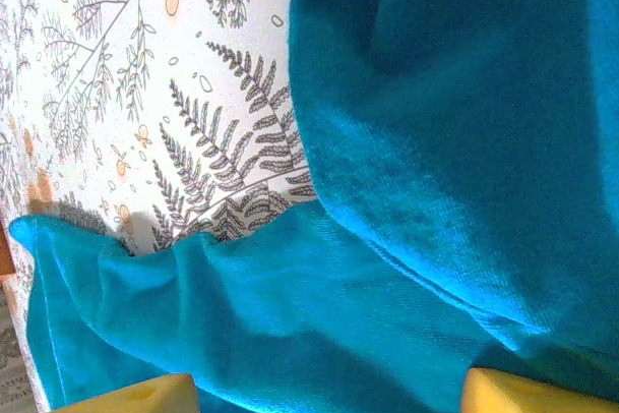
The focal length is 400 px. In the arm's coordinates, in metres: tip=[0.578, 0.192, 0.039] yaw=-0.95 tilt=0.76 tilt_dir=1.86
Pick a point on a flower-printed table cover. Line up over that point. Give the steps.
Flower-printed table cover: at (149, 132)
Going straight down, the gripper lands at: (376, 361)
Gap right in the picture ~ -0.116 m
Gap up in the picture ~ 0.065 m
Picture right, in the arm's axes = (cos(yaw), sin(yaw)) = (cos(-0.95), sin(-0.95)) = (0.582, -0.813)
Picture up, in the arm's axes = (-sin(yaw), cos(yaw)) = (0.813, 0.582)
Move = gap right * picture right + gap up * picture up = -0.116 * (0.582, -0.813) + 0.065 * (0.813, 0.582) = (-0.015, 0.132) m
New position = tip + move = (0.578, 0.192) + (-0.015, 0.132) = (0.563, 0.324) m
Length of the move = sqrt((-0.015)**2 + 0.132**2) = 0.133 m
Lined up already (within 0.02 m)? 0.133 >= 0.02, so no
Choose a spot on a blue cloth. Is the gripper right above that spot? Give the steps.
Blue cloth: at (475, 127)
Going straight down, the gripper lands at: (376, 361)
Gap right in the picture ~ 0.025 m
Gap up in the picture ~ 0.059 m
Picture right, in the arm's axes = (cos(yaw), sin(yaw)) = (cos(-0.95), sin(-0.95)) = (0.582, -0.813)
Picture up, in the arm's axes = (-sin(yaw), cos(yaw)) = (0.813, 0.582)
Move = gap right * picture right + gap up * picture up = 0.025 * (0.582, -0.813) + 0.059 * (0.813, 0.582) = (0.063, 0.014) m
New position = tip + move = (0.578, 0.192) + (0.063, 0.014) = (0.641, 0.206) m
Length of the move = sqrt(0.063**2 + 0.014**2) = 0.065 m
Lined up (within 0.02 m)? 0.065 >= 0.02, so no
